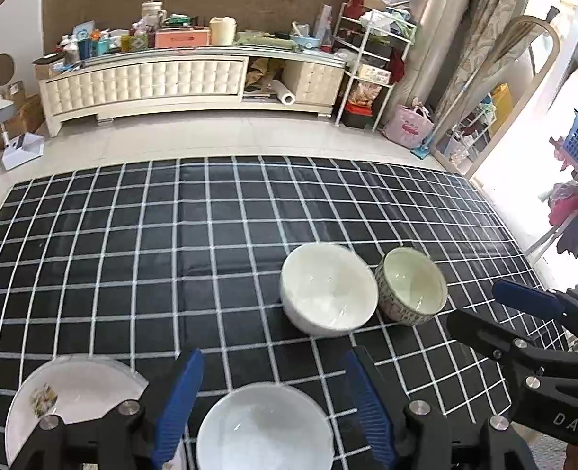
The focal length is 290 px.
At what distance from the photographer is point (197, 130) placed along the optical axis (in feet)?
4.555

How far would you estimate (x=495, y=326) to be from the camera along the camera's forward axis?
4.37 inches

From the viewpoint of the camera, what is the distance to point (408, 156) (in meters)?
1.757

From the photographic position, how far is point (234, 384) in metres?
0.263

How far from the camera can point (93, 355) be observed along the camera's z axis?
24.0cm

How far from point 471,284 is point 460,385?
7.95 inches

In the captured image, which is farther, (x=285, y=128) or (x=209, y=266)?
(x=285, y=128)

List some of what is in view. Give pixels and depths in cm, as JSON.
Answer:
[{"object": "patterned bowl", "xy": [409, 288], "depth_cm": 39.2}, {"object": "black checked tablecloth", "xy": [173, 249], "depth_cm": 35.9}, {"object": "cluttered cabinet", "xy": [192, 79], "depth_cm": 133.9}, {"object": "plain white bowl", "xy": [265, 446], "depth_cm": 21.9}]

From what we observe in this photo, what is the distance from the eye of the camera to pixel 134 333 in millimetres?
271

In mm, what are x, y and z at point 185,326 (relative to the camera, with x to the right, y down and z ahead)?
(-114, 99, 293)

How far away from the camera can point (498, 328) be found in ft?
0.360

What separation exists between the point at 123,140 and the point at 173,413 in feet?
4.938

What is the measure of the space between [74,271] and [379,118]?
1.951 metres

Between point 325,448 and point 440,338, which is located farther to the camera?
point 440,338

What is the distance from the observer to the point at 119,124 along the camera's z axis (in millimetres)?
1339

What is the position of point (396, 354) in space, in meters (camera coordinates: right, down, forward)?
(0.139, 0.146, 0.326)

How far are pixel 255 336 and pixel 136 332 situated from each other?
135mm

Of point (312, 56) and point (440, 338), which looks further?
point (312, 56)
